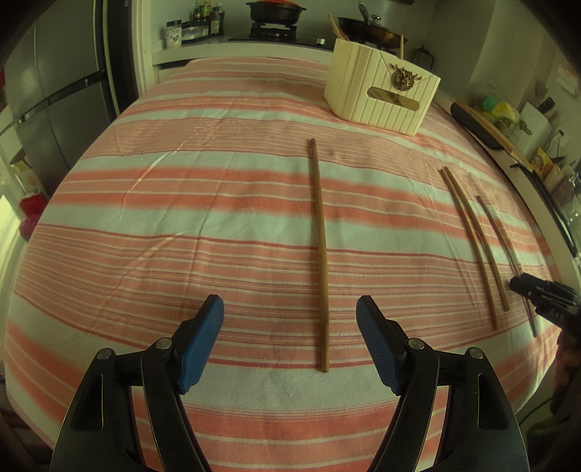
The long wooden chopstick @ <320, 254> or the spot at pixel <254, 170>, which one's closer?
long wooden chopstick @ <320, 254>
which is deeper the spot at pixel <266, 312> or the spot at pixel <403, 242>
spot at pixel <403, 242>
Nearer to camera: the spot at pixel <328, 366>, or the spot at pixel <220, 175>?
spot at pixel <328, 366>
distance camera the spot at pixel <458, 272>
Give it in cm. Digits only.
17
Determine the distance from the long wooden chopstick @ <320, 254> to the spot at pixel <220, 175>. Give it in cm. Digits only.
11
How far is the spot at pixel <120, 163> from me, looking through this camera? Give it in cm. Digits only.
19
